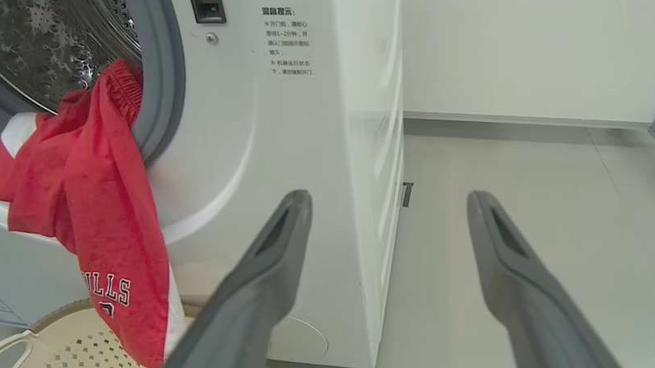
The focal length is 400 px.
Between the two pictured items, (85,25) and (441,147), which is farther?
(441,147)

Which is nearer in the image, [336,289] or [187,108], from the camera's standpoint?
[187,108]

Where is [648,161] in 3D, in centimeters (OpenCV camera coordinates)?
(75.5, -5.6, 85.0)

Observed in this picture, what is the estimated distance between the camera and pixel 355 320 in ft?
1.476

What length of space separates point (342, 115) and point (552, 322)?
246mm

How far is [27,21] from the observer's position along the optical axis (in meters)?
0.629

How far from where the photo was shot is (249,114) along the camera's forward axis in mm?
321

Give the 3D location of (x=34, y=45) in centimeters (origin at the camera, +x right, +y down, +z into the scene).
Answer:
(-42.4, -20.2, 61.8)

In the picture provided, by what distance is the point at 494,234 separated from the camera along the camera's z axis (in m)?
0.090

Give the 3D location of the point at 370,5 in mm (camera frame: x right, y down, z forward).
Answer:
(40, -166, 371)

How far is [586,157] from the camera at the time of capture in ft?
2.939

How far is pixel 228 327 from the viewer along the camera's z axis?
70mm

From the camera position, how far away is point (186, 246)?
0.419 m

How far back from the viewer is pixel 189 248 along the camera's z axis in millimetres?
422

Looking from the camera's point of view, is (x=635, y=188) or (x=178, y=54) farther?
(x=635, y=188)

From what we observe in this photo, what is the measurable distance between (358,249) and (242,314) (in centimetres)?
31.3

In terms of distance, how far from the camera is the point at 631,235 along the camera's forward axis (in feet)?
2.210

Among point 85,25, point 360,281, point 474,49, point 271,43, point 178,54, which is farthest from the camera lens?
point 474,49

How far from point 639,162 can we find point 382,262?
2.422 ft

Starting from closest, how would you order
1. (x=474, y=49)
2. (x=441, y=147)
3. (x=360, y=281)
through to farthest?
(x=360, y=281) < (x=474, y=49) < (x=441, y=147)

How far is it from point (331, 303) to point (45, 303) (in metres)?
0.397

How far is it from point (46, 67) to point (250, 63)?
49.2 cm

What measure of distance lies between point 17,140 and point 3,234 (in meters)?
0.139
